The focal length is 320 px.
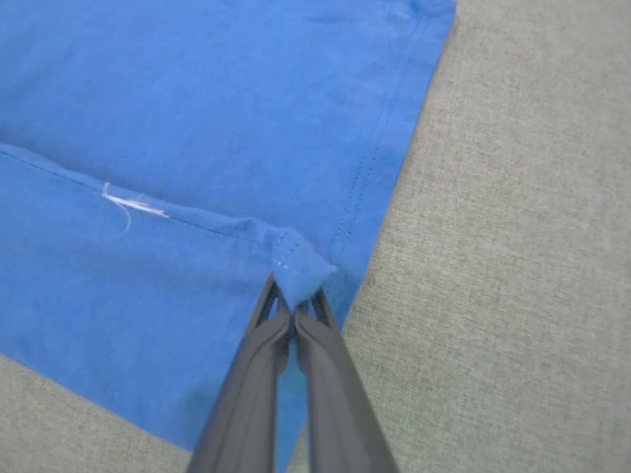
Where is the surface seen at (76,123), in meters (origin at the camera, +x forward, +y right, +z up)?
(0.156, -0.123, 0.058)

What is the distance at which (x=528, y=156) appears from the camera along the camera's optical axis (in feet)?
0.546

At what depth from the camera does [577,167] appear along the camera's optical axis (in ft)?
0.548

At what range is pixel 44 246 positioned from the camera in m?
0.135

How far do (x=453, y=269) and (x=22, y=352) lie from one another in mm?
195

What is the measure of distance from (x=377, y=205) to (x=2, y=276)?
174 mm

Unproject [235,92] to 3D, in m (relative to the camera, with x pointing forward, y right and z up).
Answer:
(0.164, -0.041, 0.075)

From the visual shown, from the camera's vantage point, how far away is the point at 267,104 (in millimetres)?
164

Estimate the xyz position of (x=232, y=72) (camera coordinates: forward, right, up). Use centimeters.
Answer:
(16.7, -4.4, 8.6)

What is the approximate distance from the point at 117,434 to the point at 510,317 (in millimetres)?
180

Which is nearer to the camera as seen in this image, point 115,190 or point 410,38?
point 115,190

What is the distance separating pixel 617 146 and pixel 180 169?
8.81 inches

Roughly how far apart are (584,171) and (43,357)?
0.879 ft

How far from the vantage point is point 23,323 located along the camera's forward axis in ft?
0.431

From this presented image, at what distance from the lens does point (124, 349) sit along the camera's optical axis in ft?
0.425

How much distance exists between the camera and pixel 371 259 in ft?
0.486

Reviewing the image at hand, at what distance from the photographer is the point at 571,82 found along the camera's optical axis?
0.183m

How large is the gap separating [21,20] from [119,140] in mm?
109

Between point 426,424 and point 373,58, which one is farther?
point 373,58

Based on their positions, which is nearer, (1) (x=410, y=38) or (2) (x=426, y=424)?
(2) (x=426, y=424)

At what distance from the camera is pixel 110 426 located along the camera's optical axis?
5.37 inches
